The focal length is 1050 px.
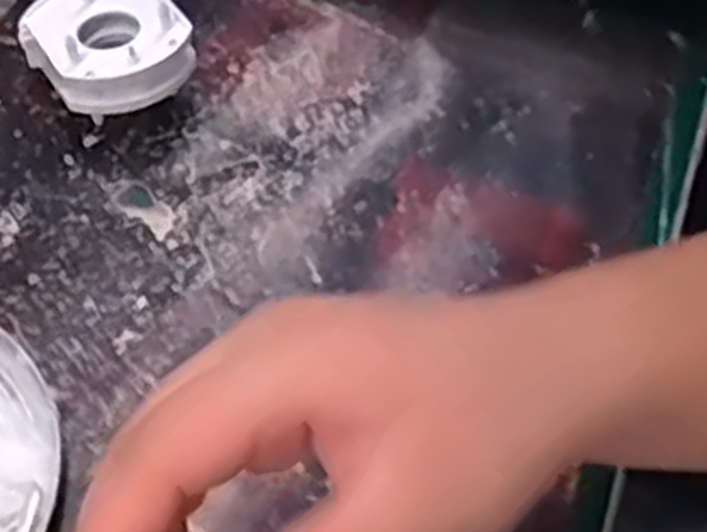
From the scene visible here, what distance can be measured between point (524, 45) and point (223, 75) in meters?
0.136

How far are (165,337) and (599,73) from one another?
22.4 centimetres

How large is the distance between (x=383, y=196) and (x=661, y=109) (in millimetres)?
130

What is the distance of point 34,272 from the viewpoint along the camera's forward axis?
1.266 ft

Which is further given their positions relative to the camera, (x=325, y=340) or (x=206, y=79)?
(x=206, y=79)

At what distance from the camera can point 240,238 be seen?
39.9cm

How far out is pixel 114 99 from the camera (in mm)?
399

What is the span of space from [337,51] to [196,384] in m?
0.273

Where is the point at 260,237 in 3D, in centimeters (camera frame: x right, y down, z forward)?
(-3.6, -1.1, 40.0)

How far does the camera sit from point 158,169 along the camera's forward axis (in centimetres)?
41.6

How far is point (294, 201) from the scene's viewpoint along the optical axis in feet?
1.349

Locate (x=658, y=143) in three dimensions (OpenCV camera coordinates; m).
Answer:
(0.126, -0.052, 0.448)

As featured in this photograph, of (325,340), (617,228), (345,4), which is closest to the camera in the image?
(325,340)

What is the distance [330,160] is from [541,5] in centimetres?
14.1

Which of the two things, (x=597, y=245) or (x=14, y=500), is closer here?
(x=14, y=500)

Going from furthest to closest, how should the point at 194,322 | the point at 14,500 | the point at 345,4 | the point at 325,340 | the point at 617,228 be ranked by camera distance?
the point at 345,4 → the point at 617,228 → the point at 194,322 → the point at 14,500 → the point at 325,340

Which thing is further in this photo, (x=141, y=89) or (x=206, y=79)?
(x=206, y=79)

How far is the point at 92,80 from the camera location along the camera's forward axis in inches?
15.55

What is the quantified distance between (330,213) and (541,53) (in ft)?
0.438

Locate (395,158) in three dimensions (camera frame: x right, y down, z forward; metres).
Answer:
(0.017, -0.044, 0.430)

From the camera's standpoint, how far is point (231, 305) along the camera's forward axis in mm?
386

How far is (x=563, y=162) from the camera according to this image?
435 millimetres

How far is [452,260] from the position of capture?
405 mm
